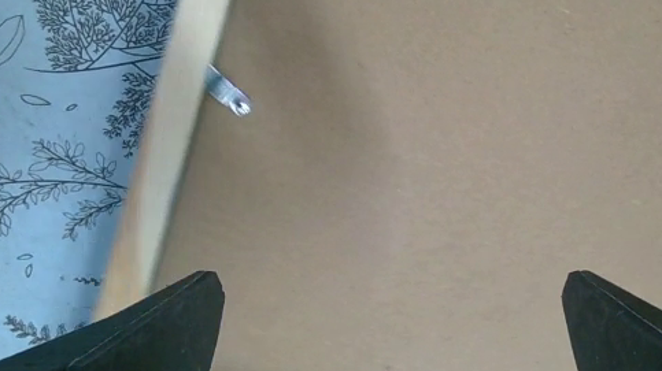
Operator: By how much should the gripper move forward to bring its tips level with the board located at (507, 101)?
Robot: About 115mm
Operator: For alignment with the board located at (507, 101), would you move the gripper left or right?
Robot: Right
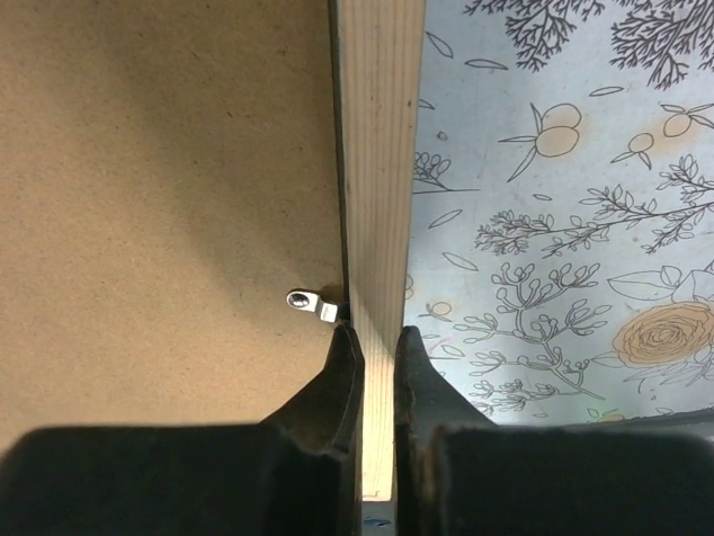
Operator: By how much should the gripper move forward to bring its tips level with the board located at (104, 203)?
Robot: About 18mm
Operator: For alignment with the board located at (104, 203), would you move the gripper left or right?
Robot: Left
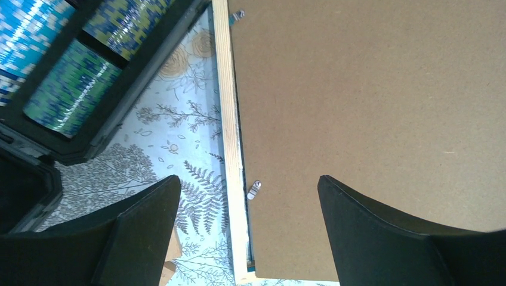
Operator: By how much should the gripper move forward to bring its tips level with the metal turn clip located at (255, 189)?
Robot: About 63mm
